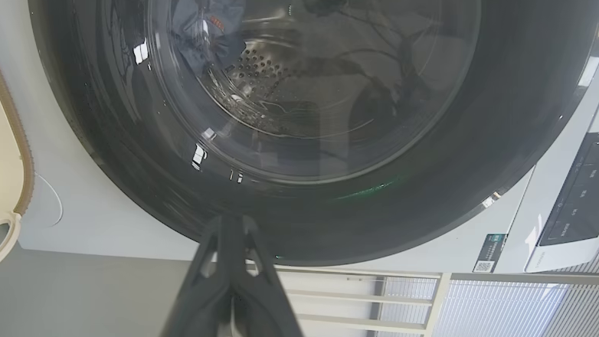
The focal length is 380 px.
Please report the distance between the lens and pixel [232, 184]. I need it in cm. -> 38.4
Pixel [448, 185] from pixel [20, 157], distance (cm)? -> 45.6
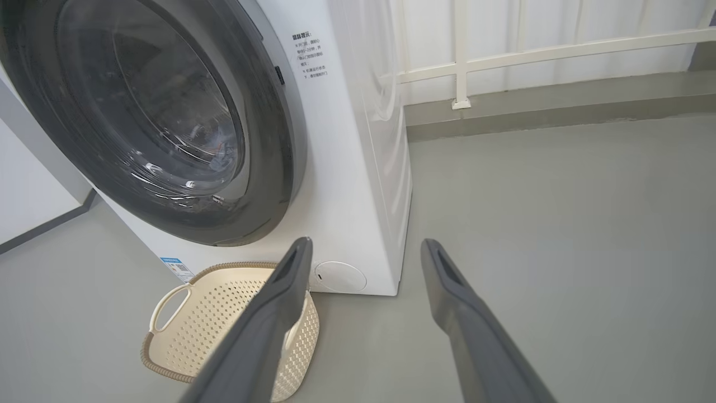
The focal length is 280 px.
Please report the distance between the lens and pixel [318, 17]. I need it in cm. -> 27.1
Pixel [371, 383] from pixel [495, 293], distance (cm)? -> 27.9
